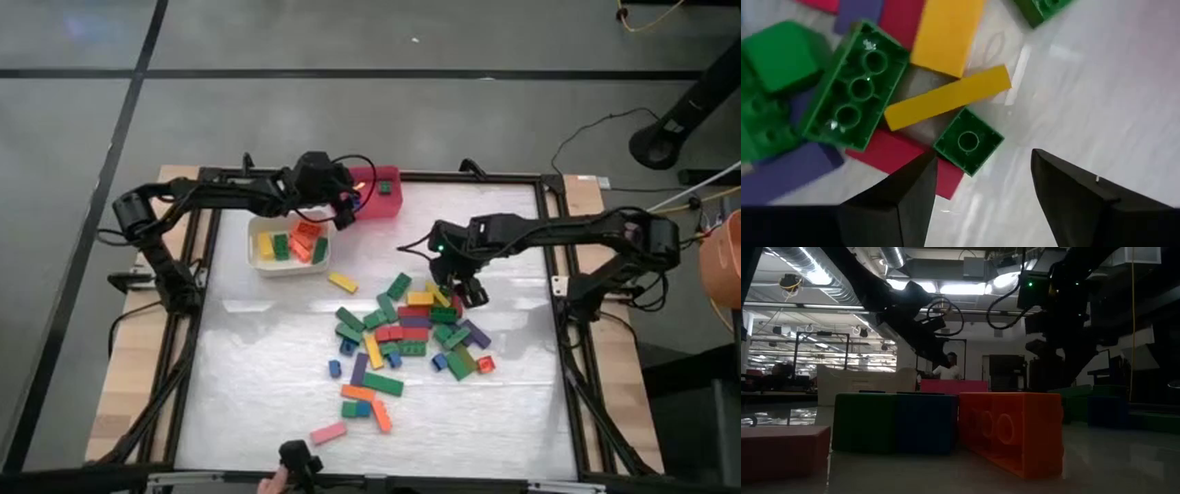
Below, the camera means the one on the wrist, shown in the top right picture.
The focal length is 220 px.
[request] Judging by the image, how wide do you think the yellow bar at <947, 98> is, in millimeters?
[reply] 15 mm
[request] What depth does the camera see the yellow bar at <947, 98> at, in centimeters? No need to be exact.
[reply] I'd estimate 13 cm.
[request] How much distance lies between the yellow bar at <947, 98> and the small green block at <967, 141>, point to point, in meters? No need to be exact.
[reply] 0.03 m
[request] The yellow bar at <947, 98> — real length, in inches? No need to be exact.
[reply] Best guess, 3 in.
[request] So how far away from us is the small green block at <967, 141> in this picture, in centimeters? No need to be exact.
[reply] 14 cm, roughly.
